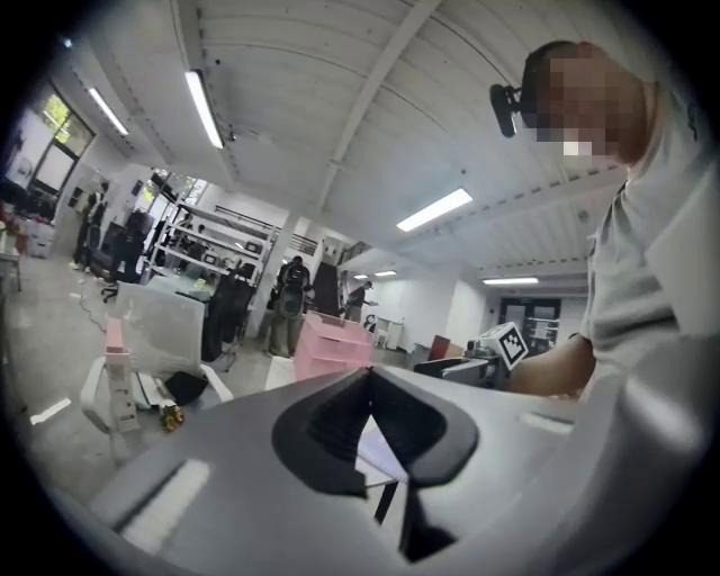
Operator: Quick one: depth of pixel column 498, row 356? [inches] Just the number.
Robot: 8.8
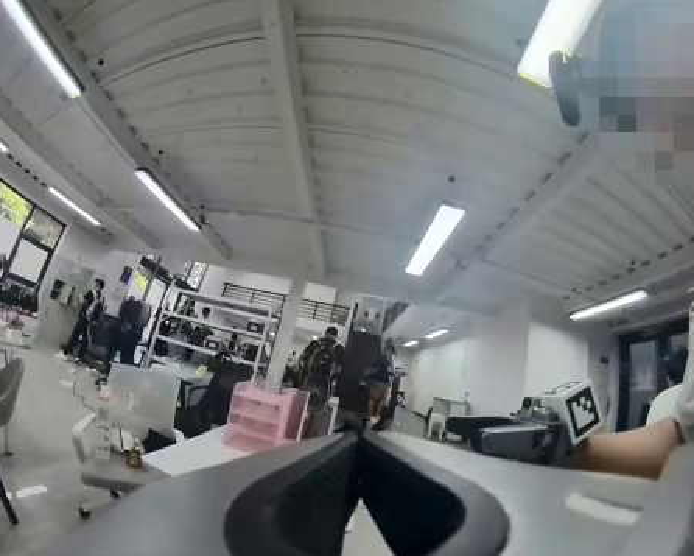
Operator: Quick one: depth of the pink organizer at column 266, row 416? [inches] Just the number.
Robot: 34.1
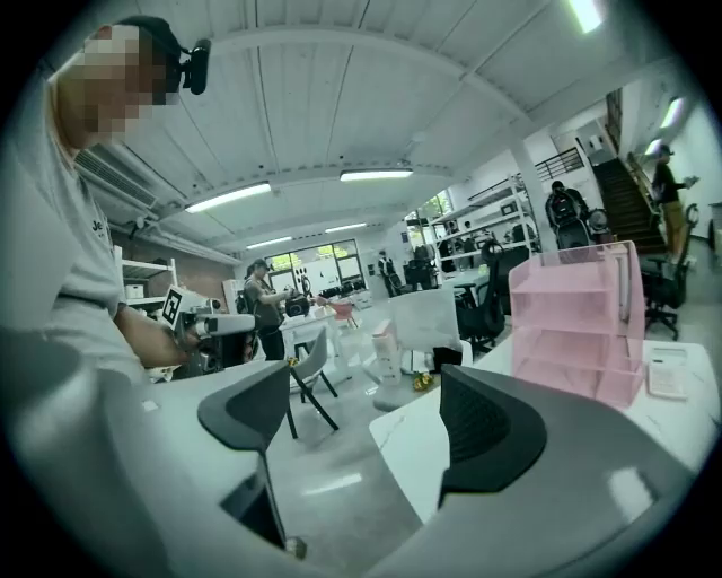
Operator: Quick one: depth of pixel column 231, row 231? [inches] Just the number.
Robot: 135.7
